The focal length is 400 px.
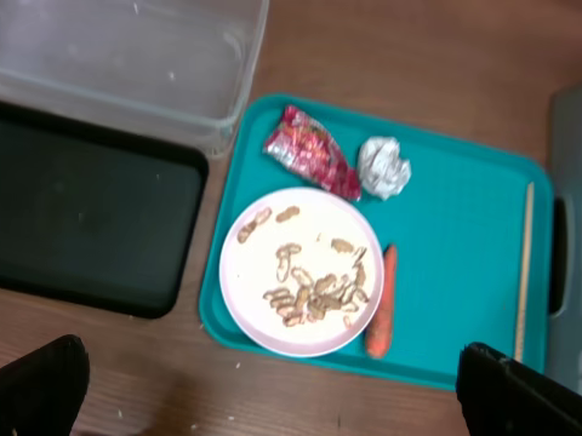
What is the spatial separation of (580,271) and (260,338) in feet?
1.250

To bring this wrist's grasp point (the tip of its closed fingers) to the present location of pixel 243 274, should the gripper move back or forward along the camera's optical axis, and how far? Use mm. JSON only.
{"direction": "forward", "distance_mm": 345}

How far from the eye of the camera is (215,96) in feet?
1.570

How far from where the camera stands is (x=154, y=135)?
1.361 ft

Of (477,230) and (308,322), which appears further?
(477,230)

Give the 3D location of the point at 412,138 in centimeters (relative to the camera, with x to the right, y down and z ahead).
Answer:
(15.6, -10.2, 51.2)

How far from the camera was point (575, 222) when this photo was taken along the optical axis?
49.0 cm

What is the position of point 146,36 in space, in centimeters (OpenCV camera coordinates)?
(-17.9, -22.3, 47.6)

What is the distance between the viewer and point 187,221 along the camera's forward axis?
1.464ft

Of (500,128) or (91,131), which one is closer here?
(91,131)

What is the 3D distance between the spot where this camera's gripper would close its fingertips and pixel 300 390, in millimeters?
378

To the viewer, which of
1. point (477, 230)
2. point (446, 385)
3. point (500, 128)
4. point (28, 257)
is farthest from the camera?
point (500, 128)

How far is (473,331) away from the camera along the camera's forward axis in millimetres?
483

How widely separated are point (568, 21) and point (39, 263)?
0.794m

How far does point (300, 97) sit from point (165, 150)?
184mm

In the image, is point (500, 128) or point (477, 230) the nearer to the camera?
point (477, 230)

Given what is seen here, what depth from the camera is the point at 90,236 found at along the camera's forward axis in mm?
424

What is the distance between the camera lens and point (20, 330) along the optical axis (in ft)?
1.298

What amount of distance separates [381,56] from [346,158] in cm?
16.0

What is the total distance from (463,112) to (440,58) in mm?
83

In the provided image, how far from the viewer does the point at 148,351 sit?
41.6cm

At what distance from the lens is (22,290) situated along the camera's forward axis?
40.2 cm

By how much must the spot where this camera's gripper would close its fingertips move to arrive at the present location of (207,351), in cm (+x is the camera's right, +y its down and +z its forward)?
(-8.6, 11.3, 33.2)

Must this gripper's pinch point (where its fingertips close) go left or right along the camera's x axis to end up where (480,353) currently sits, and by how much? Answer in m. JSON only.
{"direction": "right", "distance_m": 0.047}

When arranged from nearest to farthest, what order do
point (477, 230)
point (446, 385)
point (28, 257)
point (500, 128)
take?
1. point (28, 257)
2. point (446, 385)
3. point (477, 230)
4. point (500, 128)

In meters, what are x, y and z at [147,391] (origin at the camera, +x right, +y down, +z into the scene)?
(-0.152, 0.184, 0.408)

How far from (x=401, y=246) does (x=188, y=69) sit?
1.114ft
